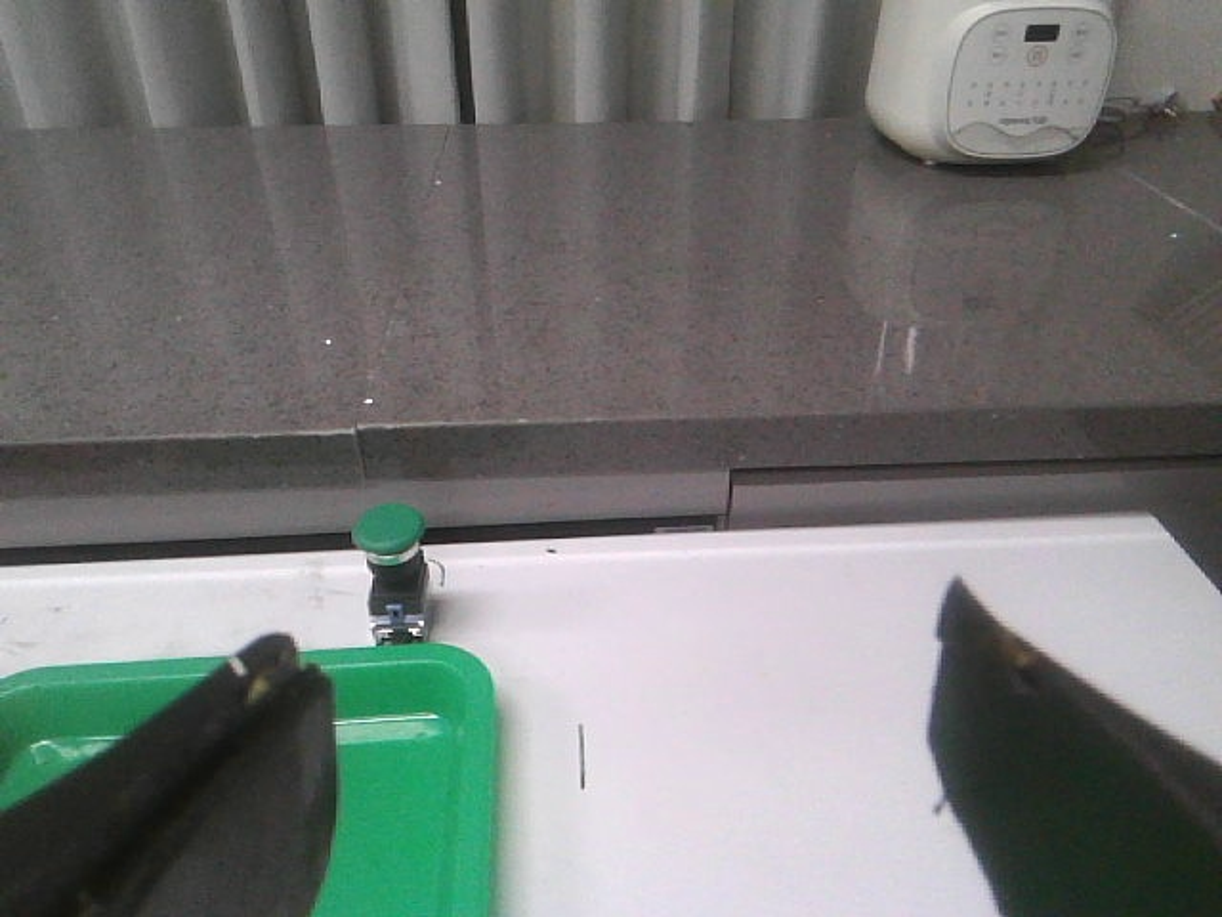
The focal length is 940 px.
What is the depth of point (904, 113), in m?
0.94
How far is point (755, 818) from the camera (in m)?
0.44
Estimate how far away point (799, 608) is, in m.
0.56
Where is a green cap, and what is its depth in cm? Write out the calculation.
Location: (388, 530)
Endpoints: (354, 529), (424, 529)
Span in the image = 424 - 354 = 70 px
Real span ~ 3.8 cm
Distance = focal length * real span / span in the image = 940 * 3.8 / 70 = 51.0 cm
